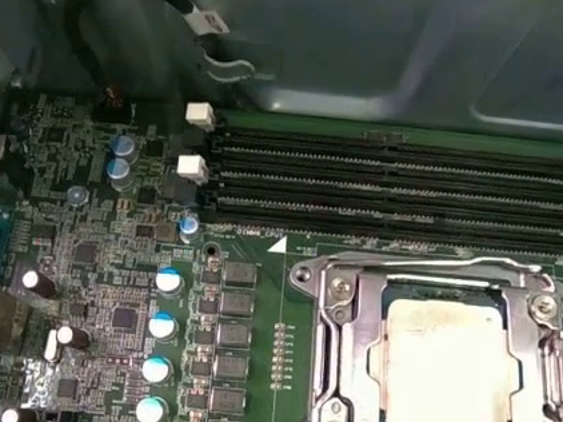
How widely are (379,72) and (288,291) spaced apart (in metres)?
0.081

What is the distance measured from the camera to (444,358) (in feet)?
0.555

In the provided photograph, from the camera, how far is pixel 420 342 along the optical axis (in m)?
0.171

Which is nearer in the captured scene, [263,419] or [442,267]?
[263,419]

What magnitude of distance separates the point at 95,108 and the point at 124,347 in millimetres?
91

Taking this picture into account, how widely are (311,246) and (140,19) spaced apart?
0.303ft

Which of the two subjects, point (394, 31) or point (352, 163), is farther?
point (352, 163)

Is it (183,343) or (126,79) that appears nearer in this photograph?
(183,343)

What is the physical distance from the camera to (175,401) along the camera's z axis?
0.540 feet

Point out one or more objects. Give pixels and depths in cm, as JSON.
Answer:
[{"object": "chip", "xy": [440, 370], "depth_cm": 16.8}, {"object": "motherboard", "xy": [104, 321], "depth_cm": 17.3}]

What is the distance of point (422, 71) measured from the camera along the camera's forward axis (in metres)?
0.183

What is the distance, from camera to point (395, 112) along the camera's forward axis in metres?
0.205

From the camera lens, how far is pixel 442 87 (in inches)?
7.46

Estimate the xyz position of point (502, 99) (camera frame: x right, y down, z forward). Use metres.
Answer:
(0.078, -0.039, 0.192)

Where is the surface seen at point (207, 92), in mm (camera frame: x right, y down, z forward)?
(-28, -44, 200)

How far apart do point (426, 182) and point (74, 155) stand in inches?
5.11

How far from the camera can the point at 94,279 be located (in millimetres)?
177

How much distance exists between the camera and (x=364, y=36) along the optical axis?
171mm
